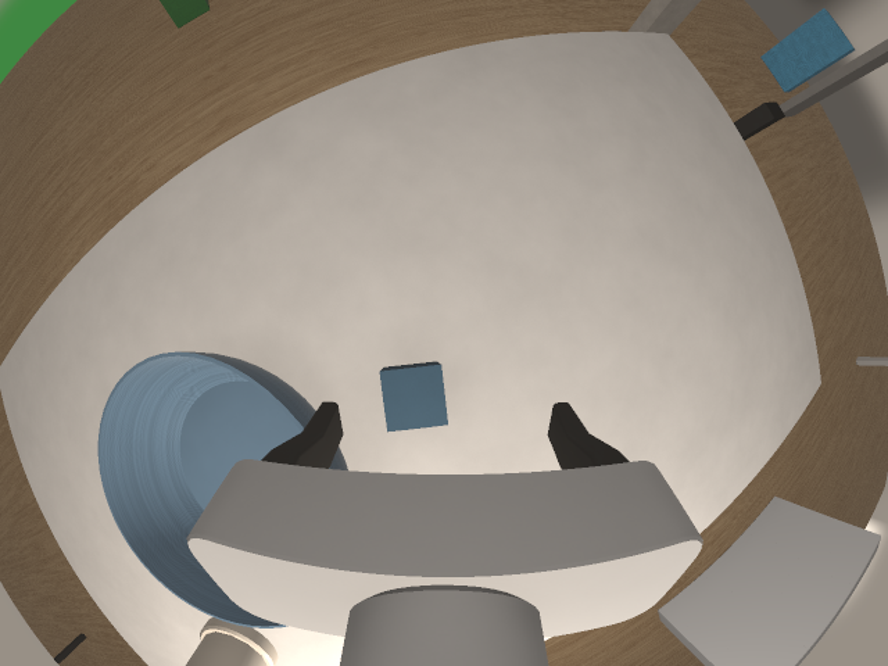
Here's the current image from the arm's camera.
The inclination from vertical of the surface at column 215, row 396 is 89°.
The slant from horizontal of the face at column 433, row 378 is 0°.
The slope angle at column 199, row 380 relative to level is 61°.
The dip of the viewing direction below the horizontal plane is 84°.
